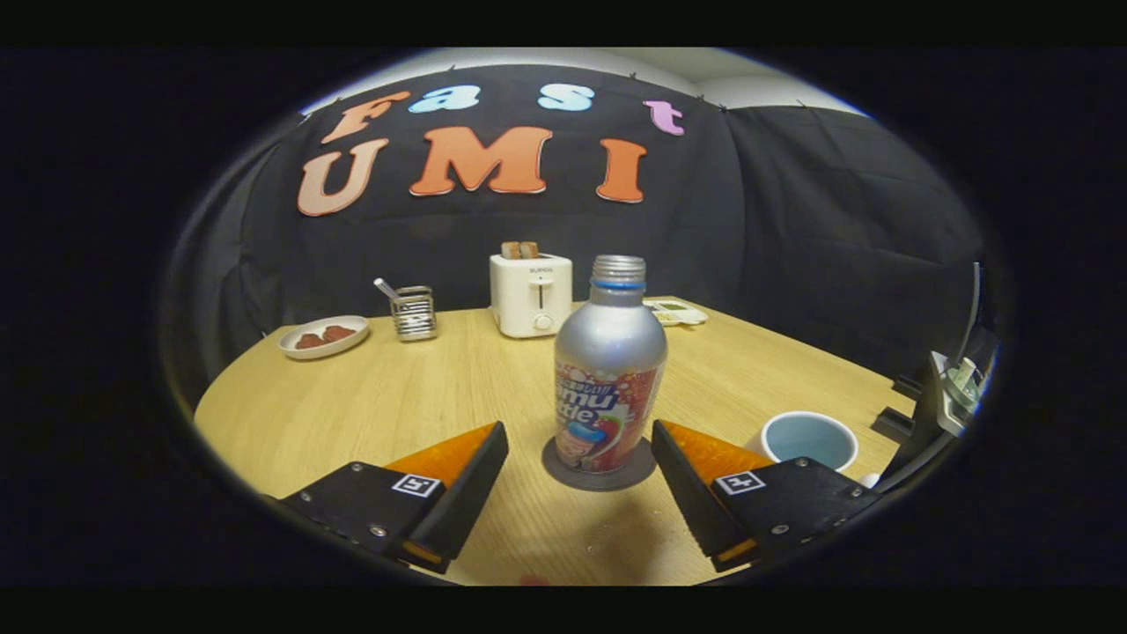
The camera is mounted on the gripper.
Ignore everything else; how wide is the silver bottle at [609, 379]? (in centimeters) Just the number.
5.8
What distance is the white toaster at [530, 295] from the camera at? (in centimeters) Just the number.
41.1
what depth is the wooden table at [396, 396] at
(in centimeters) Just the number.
26.2
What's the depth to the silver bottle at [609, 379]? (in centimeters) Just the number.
14.0
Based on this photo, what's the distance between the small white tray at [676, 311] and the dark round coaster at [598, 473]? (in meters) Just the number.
0.453
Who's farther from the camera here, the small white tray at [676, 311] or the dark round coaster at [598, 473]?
small white tray
